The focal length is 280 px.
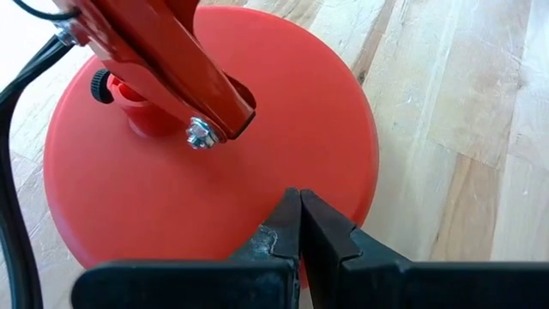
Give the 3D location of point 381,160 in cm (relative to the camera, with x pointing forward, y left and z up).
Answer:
(12.9, -4.9, -0.2)

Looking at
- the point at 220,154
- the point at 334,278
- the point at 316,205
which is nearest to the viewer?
the point at 334,278

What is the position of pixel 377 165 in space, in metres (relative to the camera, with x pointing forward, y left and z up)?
(0.115, -0.042, -0.003)

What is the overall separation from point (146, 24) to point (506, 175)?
160 millimetres

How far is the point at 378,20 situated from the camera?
15.1 cm

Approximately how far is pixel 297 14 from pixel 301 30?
0.023 meters

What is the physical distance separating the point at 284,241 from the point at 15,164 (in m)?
0.126

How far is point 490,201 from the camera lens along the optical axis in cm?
12.7

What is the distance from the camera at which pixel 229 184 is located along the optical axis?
107 millimetres

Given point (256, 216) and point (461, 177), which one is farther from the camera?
point (461, 177)

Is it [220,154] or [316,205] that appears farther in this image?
[220,154]

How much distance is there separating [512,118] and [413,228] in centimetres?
8.1

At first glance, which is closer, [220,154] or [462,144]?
[220,154]

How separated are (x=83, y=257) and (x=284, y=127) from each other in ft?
0.287

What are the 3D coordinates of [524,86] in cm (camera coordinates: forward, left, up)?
(14.5, -13.1, 3.7)

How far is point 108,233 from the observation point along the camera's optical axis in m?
0.098

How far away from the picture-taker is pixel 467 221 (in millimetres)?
124

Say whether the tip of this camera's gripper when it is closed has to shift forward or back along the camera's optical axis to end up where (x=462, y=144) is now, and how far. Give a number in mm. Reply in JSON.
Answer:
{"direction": "forward", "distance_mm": 24}

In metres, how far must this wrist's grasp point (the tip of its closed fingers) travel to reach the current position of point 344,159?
0.025

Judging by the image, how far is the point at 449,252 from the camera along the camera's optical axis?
120mm

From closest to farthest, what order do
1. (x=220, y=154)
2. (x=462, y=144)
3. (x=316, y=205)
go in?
(x=316, y=205) < (x=220, y=154) < (x=462, y=144)

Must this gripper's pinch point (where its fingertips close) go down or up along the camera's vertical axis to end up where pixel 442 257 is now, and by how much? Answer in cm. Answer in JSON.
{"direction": "down", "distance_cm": 2.5}

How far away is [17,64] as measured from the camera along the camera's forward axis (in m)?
0.132

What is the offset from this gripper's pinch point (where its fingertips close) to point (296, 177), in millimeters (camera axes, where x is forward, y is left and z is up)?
(0, 2, 11)

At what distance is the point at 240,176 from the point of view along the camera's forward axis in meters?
0.108

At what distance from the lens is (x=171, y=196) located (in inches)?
4.09
